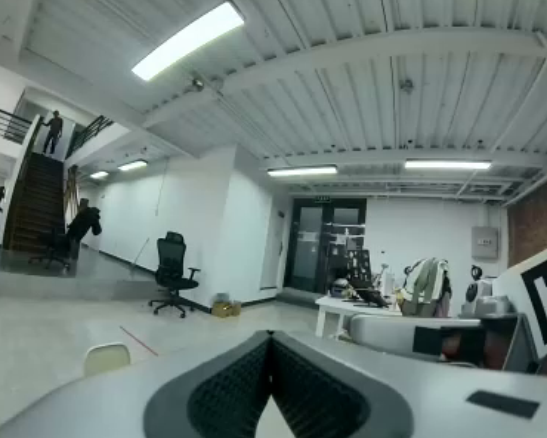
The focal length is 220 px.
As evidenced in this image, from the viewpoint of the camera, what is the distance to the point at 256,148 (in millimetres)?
3832

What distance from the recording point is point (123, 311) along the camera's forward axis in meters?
2.416

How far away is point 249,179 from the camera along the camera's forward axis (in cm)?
401.9

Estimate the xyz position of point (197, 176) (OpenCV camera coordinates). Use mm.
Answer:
(-1394, -783, 3942)

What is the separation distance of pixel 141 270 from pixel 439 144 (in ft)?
18.918

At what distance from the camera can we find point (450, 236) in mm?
3953

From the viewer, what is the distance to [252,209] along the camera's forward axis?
4.129 meters

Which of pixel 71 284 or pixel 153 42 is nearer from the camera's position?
pixel 153 42

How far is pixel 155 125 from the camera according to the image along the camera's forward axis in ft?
10.459

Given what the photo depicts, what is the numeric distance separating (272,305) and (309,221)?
2227mm

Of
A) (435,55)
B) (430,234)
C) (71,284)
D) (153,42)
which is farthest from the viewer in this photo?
(430,234)

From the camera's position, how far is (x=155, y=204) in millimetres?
4402

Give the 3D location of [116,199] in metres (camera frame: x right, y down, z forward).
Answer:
(-4.349, -0.584, 5.393)

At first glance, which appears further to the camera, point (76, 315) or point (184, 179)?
point (184, 179)

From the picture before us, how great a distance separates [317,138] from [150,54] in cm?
245.9

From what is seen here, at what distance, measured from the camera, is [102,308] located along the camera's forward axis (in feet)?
7.518

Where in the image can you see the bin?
[105,357]

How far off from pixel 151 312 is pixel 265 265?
8.344 ft
